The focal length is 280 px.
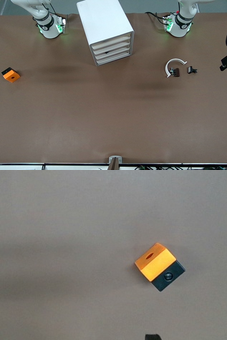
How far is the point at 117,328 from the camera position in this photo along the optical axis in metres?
0.70

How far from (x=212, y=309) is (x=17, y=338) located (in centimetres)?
48.3

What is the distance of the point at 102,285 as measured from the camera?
0.67m

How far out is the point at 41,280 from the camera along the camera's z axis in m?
0.65

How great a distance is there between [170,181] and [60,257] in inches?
12.03

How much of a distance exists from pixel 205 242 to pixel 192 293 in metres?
0.13

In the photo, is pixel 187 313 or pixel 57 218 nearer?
pixel 57 218

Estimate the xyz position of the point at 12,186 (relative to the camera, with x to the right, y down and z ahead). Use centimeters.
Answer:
(-22.8, -15.6, 59.8)

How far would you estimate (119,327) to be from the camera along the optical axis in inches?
27.46

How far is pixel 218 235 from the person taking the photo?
67.0 centimetres

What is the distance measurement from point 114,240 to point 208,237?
21.6cm

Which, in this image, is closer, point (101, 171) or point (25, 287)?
point (101, 171)

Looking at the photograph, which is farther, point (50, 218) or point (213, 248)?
point (213, 248)

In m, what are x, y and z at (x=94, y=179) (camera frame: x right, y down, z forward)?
(-0.044, -0.170, 0.613)

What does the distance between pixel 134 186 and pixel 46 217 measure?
214mm

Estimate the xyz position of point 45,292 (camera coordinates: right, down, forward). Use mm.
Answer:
(-164, 90, 660)

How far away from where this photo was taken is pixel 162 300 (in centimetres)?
69.2

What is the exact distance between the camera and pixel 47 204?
2.018 feet

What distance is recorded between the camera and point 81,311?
0.68 m

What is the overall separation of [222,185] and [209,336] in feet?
1.20

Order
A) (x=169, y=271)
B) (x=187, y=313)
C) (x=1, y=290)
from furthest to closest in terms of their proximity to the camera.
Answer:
1. (x=187, y=313)
2. (x=1, y=290)
3. (x=169, y=271)

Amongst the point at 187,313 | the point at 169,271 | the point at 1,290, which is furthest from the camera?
the point at 187,313

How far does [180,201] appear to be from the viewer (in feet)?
2.11
